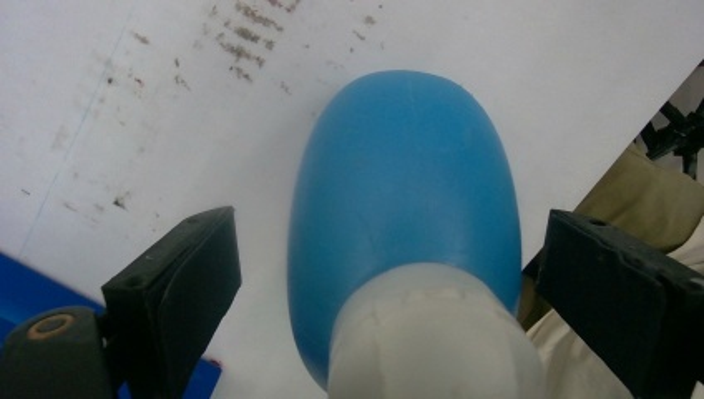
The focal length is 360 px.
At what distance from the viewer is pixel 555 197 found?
0.245 metres

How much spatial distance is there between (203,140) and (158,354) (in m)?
0.185

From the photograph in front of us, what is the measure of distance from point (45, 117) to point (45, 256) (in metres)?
0.094

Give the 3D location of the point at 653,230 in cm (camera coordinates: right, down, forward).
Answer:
(30.2, 3.0, 35.9)

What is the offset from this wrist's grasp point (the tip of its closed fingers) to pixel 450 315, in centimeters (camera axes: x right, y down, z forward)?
(0.5, 0.9, -6.2)

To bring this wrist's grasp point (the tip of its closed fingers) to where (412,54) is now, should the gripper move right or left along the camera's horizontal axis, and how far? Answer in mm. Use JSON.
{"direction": "right", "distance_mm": 27}

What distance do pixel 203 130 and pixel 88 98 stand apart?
0.229 ft

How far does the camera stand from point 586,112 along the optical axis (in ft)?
0.753

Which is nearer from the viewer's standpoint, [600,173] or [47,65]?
[47,65]

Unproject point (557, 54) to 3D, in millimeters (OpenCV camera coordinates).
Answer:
(125, -89, 219)

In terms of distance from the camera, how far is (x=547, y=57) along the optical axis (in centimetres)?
21.9

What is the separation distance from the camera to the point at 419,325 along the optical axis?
5.2 cm

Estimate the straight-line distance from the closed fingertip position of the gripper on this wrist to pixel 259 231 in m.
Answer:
0.149

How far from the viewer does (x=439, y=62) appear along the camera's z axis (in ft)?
0.715

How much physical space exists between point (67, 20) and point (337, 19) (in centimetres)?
15.5

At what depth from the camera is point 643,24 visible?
21.6 cm

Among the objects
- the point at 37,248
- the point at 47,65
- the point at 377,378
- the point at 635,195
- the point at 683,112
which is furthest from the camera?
the point at 683,112

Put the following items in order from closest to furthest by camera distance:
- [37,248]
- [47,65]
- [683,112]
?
[47,65]
[37,248]
[683,112]

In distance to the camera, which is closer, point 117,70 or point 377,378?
point 377,378

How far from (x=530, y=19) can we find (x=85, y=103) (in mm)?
273

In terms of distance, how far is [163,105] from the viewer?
0.718 ft

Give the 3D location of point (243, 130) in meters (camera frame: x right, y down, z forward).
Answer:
(-0.068, -0.043, 0.225)

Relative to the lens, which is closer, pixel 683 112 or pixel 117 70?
pixel 117 70

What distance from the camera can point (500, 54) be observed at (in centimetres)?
21.8

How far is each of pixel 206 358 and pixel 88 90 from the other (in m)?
0.198

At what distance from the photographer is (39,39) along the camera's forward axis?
20.7 cm

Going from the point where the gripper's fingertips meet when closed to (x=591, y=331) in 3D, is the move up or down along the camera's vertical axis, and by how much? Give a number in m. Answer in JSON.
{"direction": "down", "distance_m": 0.022}
